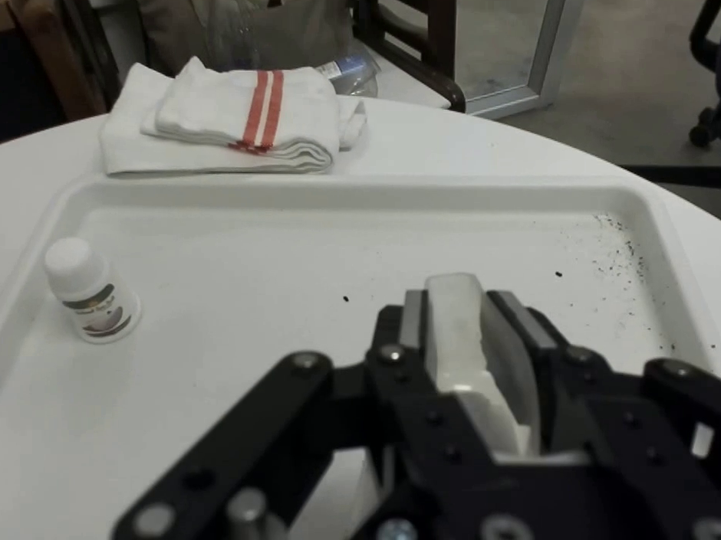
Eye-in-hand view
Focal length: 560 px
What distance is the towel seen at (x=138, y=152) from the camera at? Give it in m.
0.44
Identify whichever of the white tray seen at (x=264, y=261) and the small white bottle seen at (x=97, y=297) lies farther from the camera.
white tray
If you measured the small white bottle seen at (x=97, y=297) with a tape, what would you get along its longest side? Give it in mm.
75
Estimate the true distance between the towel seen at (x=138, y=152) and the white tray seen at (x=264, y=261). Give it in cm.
14
